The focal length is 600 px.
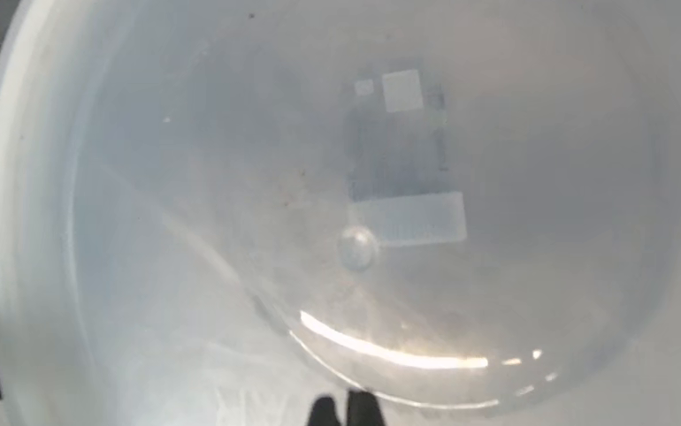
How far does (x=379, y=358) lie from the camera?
18.6 cm

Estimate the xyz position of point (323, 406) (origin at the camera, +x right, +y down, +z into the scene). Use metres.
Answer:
(-0.003, 0.026, 0.097)

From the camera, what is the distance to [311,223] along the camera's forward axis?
0.18 metres

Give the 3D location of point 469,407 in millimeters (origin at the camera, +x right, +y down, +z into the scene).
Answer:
(37, 50, 185)

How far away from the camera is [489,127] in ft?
0.55

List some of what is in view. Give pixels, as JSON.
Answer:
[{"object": "pale sticker", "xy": [409, 217]}, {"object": "round lunch box", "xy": [600, 33]}]

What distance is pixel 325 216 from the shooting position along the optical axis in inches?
6.95

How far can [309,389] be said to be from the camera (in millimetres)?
184

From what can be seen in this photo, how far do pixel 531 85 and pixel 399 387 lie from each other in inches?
3.55

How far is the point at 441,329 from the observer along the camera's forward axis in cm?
18.2

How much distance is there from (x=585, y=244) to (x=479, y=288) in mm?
31

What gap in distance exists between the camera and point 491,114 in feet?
0.54

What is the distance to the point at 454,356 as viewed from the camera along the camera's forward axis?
0.18 metres
